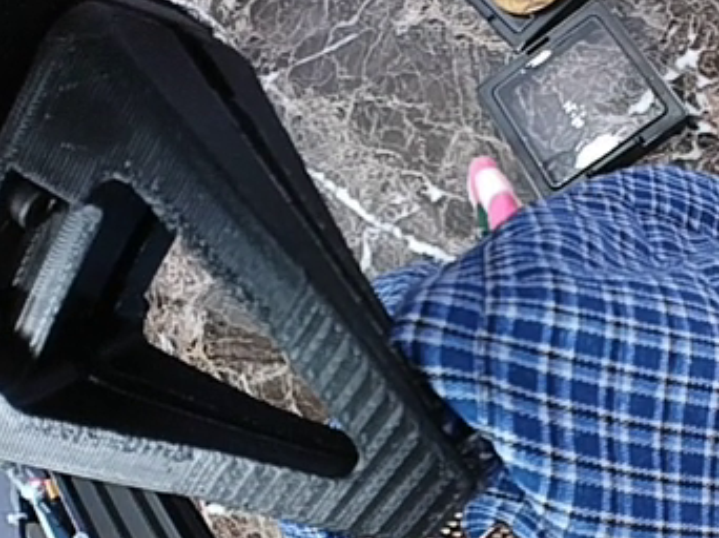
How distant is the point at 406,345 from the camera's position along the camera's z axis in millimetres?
100

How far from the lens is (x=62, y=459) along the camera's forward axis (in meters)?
0.09

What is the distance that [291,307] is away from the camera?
8.8 centimetres

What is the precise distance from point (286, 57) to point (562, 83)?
174 mm

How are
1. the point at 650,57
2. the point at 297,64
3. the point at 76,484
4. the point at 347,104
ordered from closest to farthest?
the point at 650,57
the point at 347,104
the point at 297,64
the point at 76,484

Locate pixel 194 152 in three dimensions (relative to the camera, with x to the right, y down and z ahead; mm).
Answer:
(-19, -13, 81)

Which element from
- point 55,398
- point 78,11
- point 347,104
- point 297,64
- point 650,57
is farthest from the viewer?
point 297,64

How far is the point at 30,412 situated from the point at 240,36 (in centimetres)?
37.5

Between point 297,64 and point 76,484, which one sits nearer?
point 297,64

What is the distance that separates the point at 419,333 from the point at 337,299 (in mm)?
15

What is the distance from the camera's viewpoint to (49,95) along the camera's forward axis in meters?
0.08

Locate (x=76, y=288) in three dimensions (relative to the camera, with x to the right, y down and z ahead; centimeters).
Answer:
(-4.0, 0.3, 9.6)

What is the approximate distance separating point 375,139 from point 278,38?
0.11m

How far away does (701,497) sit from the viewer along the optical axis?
0.329ft

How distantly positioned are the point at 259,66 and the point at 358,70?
3.00 inches

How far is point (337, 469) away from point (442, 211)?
0.23 m

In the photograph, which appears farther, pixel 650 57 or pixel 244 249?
pixel 650 57

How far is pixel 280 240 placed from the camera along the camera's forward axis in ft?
0.28

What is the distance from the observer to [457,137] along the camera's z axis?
0.32m

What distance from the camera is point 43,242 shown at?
0.299 ft

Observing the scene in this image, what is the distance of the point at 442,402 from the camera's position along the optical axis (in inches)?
3.91

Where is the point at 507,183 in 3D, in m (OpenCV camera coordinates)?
(0.063, -0.037, 0.302)
